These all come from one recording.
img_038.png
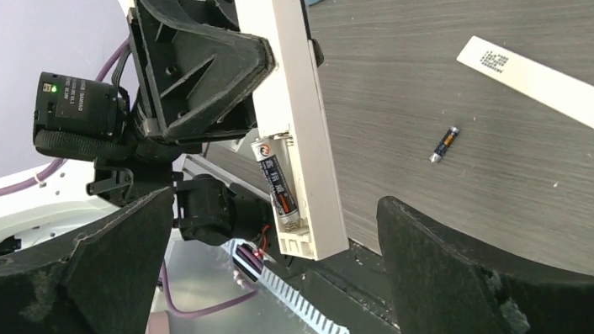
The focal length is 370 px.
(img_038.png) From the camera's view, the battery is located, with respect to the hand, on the right.
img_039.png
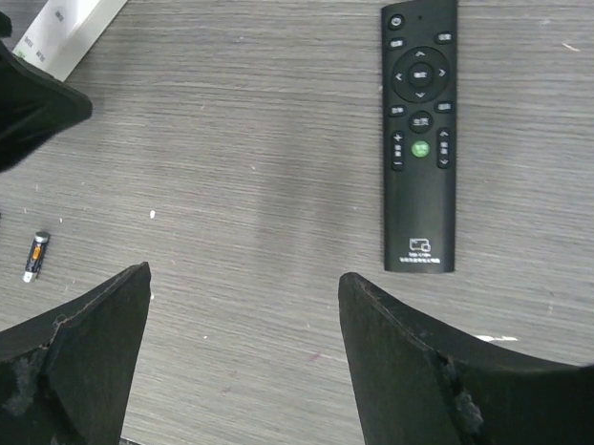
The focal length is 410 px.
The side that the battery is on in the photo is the left.
